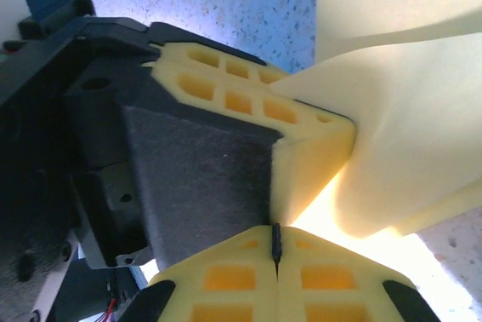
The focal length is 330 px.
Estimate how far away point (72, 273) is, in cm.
35.2
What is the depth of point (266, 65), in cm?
11.8
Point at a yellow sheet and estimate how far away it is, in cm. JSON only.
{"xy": [446, 112], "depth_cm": 8.2}
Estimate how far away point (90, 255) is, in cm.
9.6
